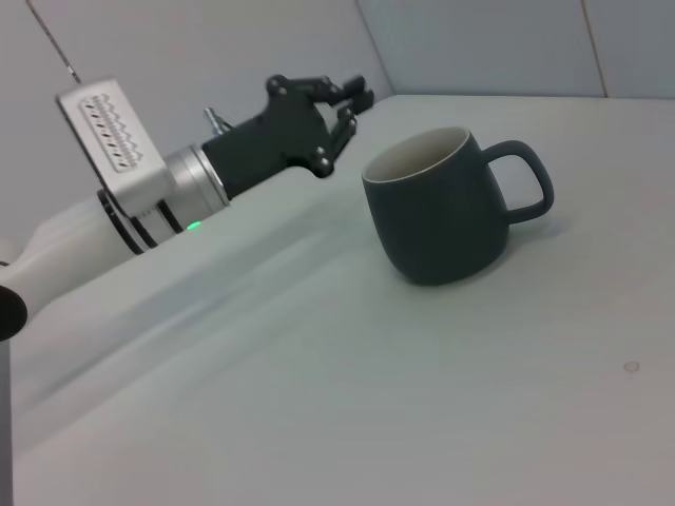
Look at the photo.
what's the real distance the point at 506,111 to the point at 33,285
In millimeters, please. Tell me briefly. Looks like 489 millimeters.
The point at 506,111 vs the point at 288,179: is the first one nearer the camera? Yes.
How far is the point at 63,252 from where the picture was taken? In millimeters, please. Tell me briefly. About 426 millimeters from the camera.
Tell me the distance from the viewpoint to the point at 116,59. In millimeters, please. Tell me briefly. 745 millimeters from the camera.
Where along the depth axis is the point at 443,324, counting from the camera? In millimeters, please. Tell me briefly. Estimated at 411 millimeters.
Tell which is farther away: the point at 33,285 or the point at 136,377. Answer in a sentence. The point at 136,377 sits farther back.
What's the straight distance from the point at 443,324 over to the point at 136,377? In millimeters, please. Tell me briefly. 260 millimeters
